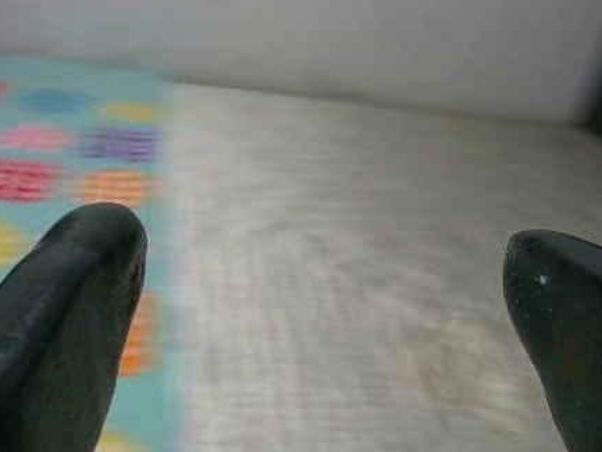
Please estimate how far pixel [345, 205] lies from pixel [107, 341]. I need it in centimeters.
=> 88.3
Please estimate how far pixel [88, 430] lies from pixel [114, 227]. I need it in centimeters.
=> 3.0
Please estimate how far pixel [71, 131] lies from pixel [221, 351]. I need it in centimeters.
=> 57.5
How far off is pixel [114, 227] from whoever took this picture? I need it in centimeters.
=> 8.9
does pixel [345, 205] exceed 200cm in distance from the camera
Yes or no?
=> no
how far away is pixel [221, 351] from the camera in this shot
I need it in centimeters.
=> 61.6
